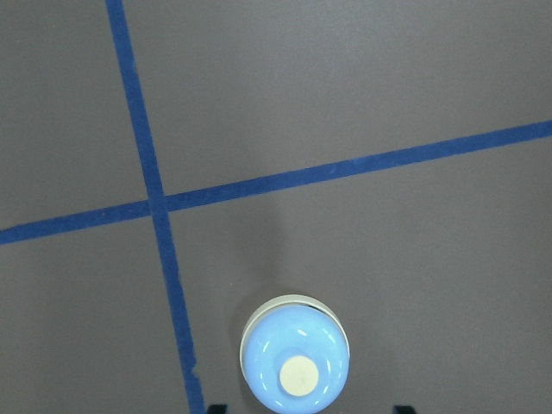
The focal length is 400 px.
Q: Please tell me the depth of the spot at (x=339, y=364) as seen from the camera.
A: 206 millimetres
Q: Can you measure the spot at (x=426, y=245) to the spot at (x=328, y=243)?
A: 56 millimetres
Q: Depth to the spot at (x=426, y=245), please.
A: 227 millimetres
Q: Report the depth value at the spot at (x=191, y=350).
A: 229 millimetres
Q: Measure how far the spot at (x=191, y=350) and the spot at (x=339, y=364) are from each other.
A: 85 millimetres
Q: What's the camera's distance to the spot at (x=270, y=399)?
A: 205 millimetres
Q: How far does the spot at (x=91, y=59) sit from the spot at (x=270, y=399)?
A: 209 millimetres
